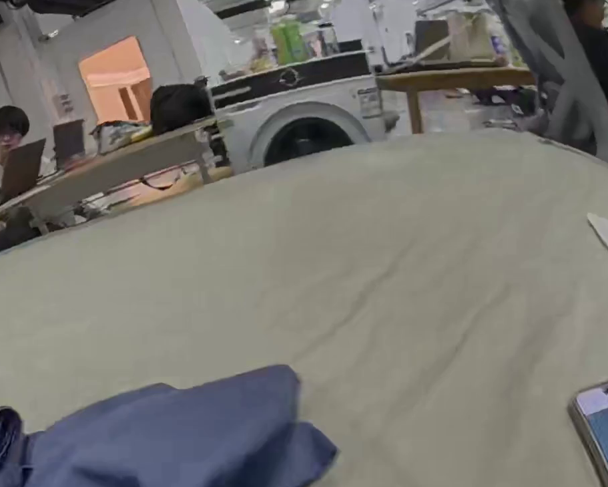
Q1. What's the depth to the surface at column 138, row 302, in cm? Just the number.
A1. 44.6

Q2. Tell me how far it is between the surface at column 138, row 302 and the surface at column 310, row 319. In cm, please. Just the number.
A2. 23.9

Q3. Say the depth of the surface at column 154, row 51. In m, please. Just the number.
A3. 5.433

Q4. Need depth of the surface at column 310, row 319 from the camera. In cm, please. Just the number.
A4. 34.3

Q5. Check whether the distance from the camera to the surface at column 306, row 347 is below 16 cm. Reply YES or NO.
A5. NO.

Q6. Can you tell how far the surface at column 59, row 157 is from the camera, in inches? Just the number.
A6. 54.7

